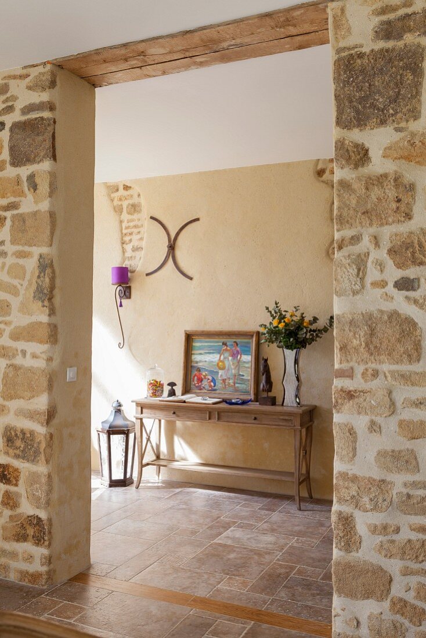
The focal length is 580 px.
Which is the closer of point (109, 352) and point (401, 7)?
point (401, 7)

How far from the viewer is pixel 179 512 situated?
14.8 ft

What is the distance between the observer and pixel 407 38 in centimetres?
231

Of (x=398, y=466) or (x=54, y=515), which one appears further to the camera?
(x=54, y=515)

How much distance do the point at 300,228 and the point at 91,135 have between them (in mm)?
2202

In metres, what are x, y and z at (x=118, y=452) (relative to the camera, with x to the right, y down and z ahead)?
(-0.85, 1.20, 5.18)

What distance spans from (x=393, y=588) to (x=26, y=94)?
306 cm

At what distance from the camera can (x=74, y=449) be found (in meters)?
3.29

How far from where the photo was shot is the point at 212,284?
5383 millimetres

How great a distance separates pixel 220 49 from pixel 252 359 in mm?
2805

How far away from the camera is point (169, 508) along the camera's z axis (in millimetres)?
4617

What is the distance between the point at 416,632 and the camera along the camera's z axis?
87.4 inches

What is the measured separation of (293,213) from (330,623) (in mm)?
3339

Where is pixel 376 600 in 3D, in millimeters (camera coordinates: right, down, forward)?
(646, 1111, 2273)

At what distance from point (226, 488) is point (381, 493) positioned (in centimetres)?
311

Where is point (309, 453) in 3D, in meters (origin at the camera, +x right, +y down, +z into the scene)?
(0.82, 1.14, 4.88)

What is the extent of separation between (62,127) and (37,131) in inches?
5.4

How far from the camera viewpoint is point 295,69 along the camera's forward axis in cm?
326

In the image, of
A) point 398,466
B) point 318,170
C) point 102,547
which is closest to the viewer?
point 398,466

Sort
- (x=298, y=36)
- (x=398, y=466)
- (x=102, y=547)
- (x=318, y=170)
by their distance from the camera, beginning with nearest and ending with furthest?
(x=398, y=466)
(x=298, y=36)
(x=102, y=547)
(x=318, y=170)

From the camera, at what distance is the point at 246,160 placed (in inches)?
200

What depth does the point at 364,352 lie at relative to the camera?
2.34m

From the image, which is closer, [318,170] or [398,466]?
[398,466]
